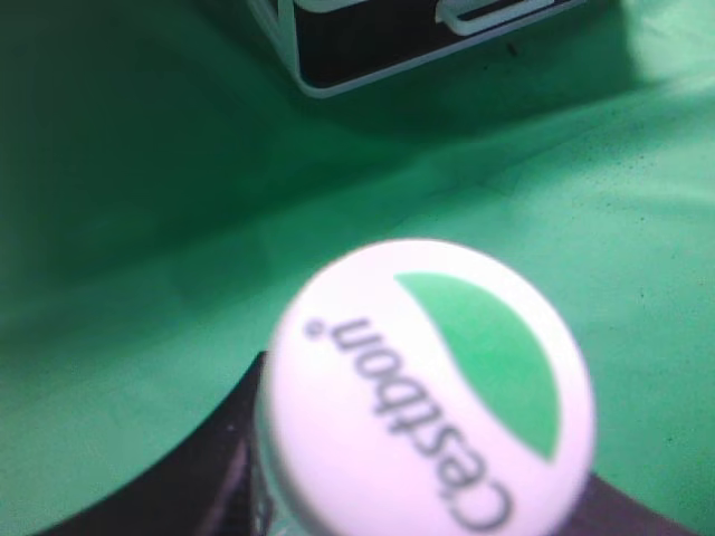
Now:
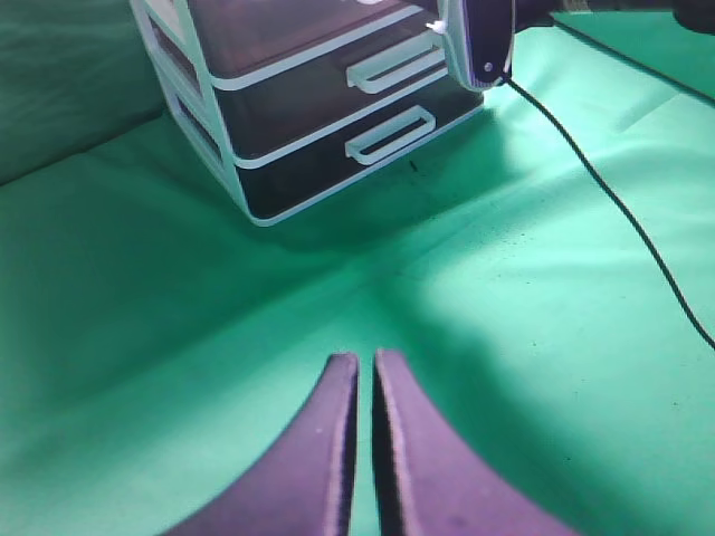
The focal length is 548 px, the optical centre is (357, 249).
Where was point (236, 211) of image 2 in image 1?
[282, 72]
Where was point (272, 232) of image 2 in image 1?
[324, 107]
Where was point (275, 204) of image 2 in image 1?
[334, 70]
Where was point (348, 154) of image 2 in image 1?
[438, 18]
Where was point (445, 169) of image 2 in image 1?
[553, 60]
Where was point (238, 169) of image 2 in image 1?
[296, 9]
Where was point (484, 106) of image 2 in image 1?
out of view
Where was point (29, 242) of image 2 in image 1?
[21, 72]
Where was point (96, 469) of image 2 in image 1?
[83, 367]
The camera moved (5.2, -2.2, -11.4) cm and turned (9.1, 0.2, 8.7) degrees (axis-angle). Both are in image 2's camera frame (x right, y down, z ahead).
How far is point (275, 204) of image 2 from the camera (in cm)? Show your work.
Same point in image 1: (334, 70)
Lens distortion: small
Without the rotation = (334, 70) rotated by (-9.1, -0.2, -8.7) degrees = (314, 167)
Disparity in x = 314 - 275 = 39 px
Pixels from centre = 314 - 357 = -43 px
Depth = (focal length * move right - pixels from centre * move ahead) / disparity = (548 * 5.2 - (-43) * (-11.4)) / 39 = (2849.6 - 490.2) / 39 = 2359.4 / 39 = 60.5 cm
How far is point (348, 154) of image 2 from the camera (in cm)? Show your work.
Same point in image 1: (438, 18)
Lens distortion: small
Without the rotation = (438, 18) rotated by (-9.1, -0.2, -8.7) degrees = (404, 106)
Disparity in x = 404 - 348 = 56 px
Pixels from centre = 404 - 357 = 47 px
Depth = (focal length * move right - pixels from centre * move ahead) / disparity = (548 * 5.2 - 47 * (-11.4)) / 56 = (2849.6 - (-535.8)) / 56 = 3385.4 / 56 = 60.5 cm
